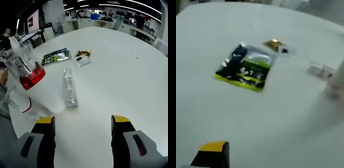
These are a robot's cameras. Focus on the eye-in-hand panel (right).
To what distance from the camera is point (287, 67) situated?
328mm

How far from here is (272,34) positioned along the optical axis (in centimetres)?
46.7

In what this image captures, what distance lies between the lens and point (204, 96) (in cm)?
22.8

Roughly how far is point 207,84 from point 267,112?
140 mm

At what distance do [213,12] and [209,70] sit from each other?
514 millimetres

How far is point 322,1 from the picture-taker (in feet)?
7.847

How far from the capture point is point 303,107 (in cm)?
24.0

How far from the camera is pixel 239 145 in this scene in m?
0.174

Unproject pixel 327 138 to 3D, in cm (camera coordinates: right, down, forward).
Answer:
(11.9, 10.4, 19.0)

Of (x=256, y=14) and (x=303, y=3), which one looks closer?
(x=256, y=14)

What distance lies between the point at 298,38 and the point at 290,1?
0.811 meters

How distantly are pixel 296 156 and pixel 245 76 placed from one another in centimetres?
19.2

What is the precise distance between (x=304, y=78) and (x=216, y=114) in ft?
0.746

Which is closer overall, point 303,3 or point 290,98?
point 290,98

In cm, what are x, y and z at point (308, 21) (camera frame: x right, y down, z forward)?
(32.6, -47.9, 79.7)

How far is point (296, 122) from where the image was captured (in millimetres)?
214

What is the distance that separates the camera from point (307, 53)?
0.405 meters

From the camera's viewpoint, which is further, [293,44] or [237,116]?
[293,44]

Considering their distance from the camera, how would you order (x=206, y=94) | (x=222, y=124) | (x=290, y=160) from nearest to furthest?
(x=290, y=160), (x=222, y=124), (x=206, y=94)

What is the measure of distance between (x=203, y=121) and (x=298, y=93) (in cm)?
20.5

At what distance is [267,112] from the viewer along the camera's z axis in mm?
223

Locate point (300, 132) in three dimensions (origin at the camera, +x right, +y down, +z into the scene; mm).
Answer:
(67, 85, 199)

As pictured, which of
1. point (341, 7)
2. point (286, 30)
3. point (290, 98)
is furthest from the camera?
point (341, 7)
